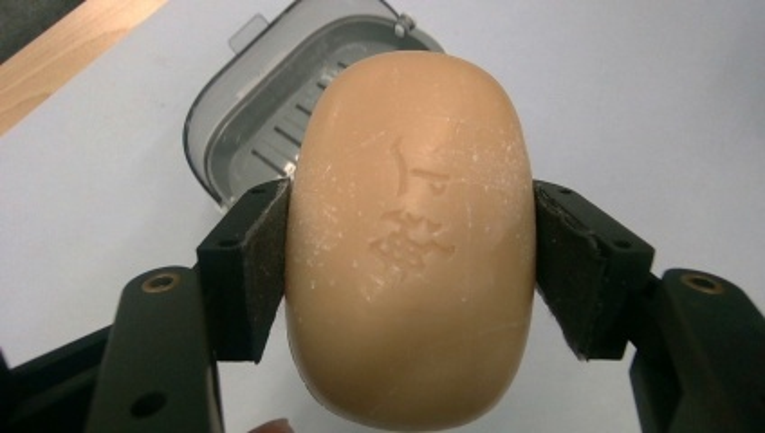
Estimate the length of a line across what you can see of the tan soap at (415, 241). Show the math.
Physical span ≈ 5.8 cm
Edge pixels: (287, 237), (534, 245)
Span in the image = √((534 - 287)² + (245 - 237)²) = 247 px
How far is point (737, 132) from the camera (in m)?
0.232
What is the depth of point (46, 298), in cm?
20.2
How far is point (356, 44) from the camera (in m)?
0.218
